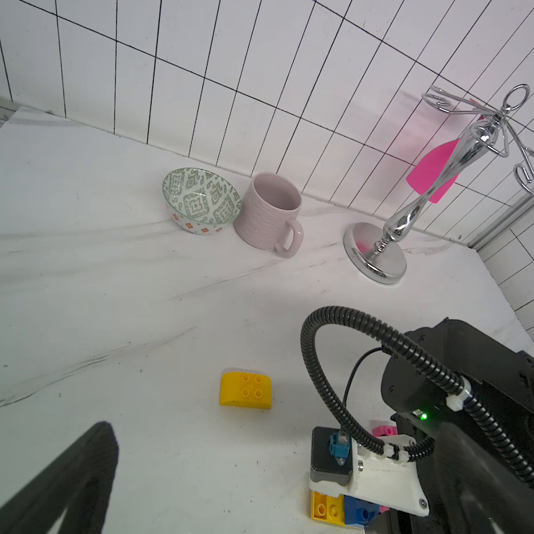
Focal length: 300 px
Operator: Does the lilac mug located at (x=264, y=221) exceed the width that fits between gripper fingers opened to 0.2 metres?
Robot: no
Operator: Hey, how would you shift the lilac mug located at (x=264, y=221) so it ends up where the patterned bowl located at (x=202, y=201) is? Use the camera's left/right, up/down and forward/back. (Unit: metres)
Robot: left 0.100 / up 0.032 / forward 0.012
